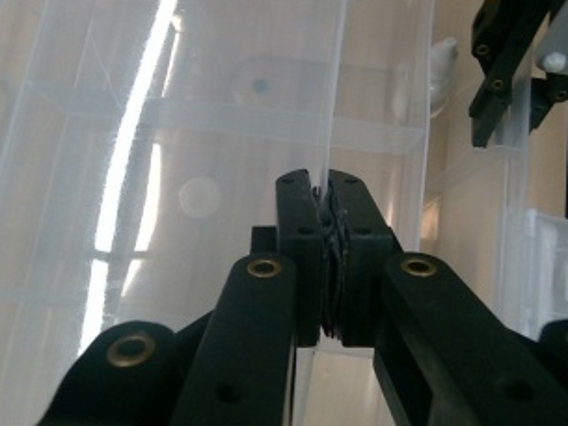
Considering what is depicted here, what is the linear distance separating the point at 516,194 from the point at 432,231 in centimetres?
9.7

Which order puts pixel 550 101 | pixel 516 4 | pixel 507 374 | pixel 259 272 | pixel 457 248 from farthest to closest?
1. pixel 457 248
2. pixel 550 101
3. pixel 516 4
4. pixel 259 272
5. pixel 507 374

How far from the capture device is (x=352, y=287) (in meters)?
0.086

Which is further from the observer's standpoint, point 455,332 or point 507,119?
point 507,119

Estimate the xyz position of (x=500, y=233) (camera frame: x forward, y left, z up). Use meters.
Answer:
(0.203, -0.109, -0.010)

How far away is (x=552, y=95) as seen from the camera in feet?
0.656

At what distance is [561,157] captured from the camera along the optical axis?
295 mm

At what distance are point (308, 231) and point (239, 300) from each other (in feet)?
0.085

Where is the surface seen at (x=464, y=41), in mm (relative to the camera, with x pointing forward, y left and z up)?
(312, -141, 134)

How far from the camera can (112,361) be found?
0.058 metres

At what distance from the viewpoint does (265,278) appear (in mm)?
75

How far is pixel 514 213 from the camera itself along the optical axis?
19.8cm

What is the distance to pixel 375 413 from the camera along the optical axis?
270 millimetres

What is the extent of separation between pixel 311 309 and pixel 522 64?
19.3 cm

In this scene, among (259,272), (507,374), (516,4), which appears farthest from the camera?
(516,4)

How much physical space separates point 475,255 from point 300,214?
234 mm

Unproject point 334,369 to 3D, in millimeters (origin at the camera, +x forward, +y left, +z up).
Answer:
(276, -34, -107)

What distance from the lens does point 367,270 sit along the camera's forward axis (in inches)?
3.35

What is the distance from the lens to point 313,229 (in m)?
0.089

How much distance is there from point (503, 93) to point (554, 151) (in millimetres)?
132

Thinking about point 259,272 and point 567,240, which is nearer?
point 259,272

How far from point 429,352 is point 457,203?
0.259 m

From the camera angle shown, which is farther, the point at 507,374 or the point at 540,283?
the point at 540,283
